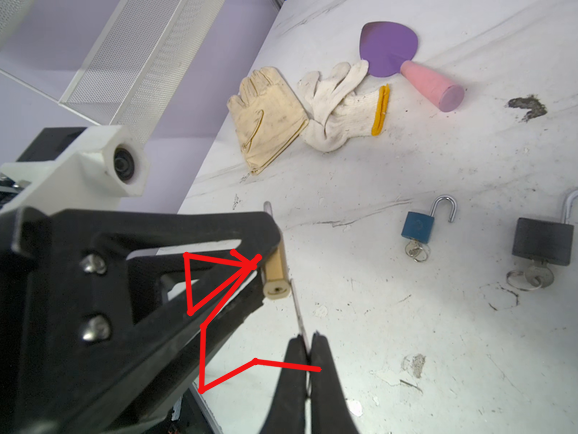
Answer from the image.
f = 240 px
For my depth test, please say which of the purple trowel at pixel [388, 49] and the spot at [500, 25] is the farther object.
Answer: Between the purple trowel at pixel [388, 49] and the spot at [500, 25], the one lying at greater depth is the purple trowel at pixel [388, 49].
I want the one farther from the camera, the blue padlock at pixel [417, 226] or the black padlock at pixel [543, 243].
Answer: Seen from the camera, of the blue padlock at pixel [417, 226] and the black padlock at pixel [543, 243] the further one is the blue padlock.
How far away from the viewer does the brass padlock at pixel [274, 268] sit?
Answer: The camera sees the brass padlock at pixel [274, 268] at a depth of 0.099 meters.
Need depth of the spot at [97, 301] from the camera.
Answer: The spot at [97, 301] lies at roughly 0.080 meters from the camera.
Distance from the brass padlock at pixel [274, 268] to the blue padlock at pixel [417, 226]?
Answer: As the crow flies, the blue padlock at pixel [417, 226] to the brass padlock at pixel [274, 268] is 0.185 meters.
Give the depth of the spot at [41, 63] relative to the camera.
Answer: In camera coordinates, the spot at [41, 63] has a depth of 0.392 meters.
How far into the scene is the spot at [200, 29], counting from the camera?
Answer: The distance from the camera to the spot at [200, 29] comes out to 0.399 meters.
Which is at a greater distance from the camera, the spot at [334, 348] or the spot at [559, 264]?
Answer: Seen from the camera, of the spot at [334, 348] and the spot at [559, 264] the further one is the spot at [334, 348].
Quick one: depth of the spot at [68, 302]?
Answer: The distance from the camera to the spot at [68, 302] comes out to 0.078 meters.
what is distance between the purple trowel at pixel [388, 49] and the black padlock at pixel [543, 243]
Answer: The distance separating the purple trowel at pixel [388, 49] and the black padlock at pixel [543, 243] is roughly 0.288 meters.
